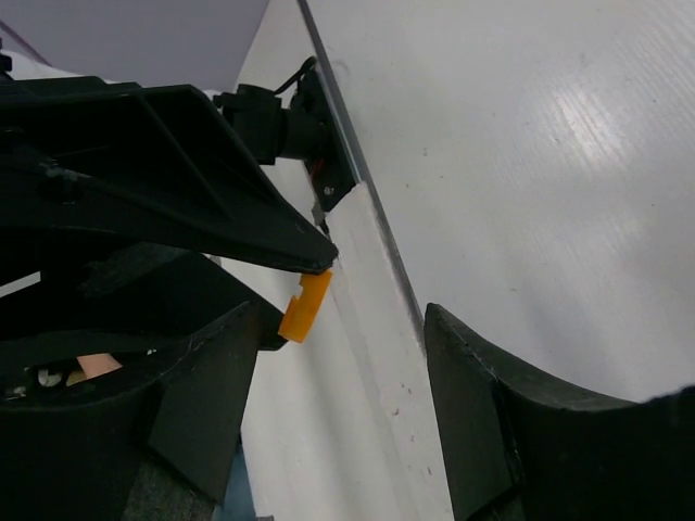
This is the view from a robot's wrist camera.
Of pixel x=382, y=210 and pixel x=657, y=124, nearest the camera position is pixel x=657, y=124.
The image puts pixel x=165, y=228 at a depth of 117 millimeters.
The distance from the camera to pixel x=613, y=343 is 286 millimeters.
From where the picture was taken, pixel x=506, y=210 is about 351 millimeters away.
